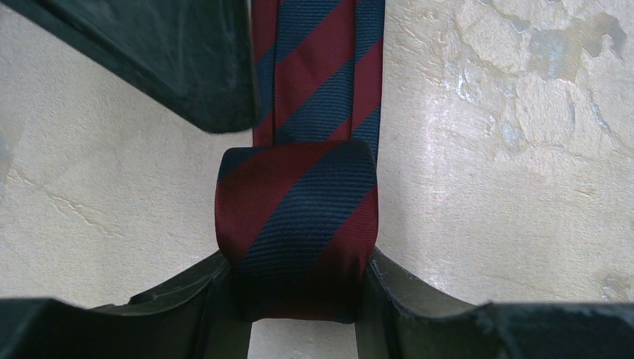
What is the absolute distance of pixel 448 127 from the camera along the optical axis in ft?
0.510

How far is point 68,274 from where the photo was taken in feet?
0.507

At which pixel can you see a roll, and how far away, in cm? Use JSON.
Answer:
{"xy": [299, 224], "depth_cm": 10.9}

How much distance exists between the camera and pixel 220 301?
2.71 inches

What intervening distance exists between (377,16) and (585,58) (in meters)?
0.104

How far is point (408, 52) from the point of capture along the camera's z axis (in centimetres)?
15.6

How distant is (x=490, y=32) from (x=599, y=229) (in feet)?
0.358

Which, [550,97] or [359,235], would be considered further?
[550,97]

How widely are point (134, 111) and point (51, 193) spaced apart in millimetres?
57

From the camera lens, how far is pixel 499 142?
15.5 cm

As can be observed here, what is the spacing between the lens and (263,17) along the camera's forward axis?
0.153 m

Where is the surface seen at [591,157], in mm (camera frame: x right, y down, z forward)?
(131, -11, 155)

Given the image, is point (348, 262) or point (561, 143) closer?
point (348, 262)

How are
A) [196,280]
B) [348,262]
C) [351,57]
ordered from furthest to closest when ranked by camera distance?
[351,57], [348,262], [196,280]

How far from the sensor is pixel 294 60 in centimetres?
15.1

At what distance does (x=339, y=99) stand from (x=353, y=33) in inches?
1.31

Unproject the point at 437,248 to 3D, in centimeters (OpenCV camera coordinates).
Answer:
(5.6, 3.3, 15.5)

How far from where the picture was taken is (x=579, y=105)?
0.155 meters
